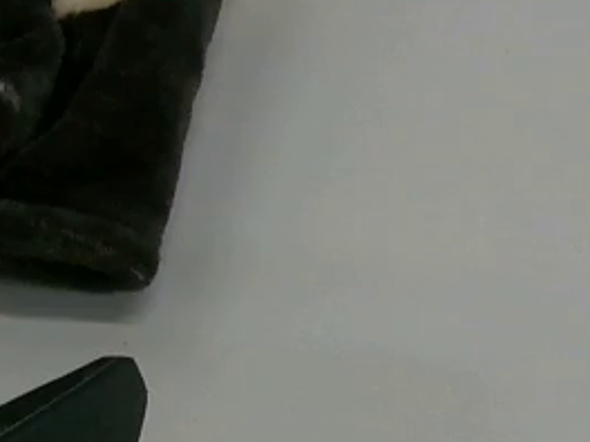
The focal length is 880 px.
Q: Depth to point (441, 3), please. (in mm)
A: Depth: 331 mm.
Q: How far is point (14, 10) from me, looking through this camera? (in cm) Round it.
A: Roughly 28 cm.
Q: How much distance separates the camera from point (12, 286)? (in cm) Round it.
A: Around 28 cm.
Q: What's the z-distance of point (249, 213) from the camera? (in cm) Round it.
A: Looks like 28 cm.
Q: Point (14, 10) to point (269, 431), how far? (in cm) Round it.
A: They're about 15 cm apart.
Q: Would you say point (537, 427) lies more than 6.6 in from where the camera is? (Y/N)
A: Y
